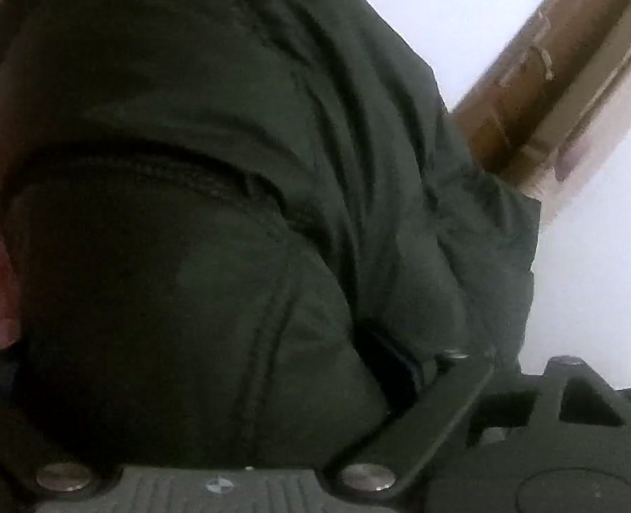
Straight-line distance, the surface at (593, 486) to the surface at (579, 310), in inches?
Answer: 66.7 in
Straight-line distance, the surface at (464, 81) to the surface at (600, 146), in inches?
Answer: 28.7 in
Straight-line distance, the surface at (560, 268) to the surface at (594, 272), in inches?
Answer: 4.7 in
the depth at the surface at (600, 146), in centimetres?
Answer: 134.3 cm
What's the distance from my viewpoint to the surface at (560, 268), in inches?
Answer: 61.1 in
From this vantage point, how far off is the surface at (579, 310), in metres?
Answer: 1.532 m
